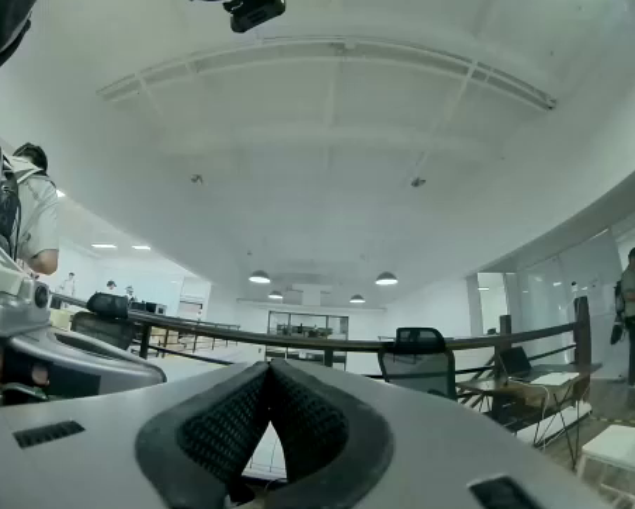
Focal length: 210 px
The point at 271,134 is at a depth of nine feet.
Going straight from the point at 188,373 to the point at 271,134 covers nine feet.
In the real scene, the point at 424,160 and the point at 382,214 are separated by five feet, point to point.
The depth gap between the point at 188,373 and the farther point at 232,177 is eight feet.
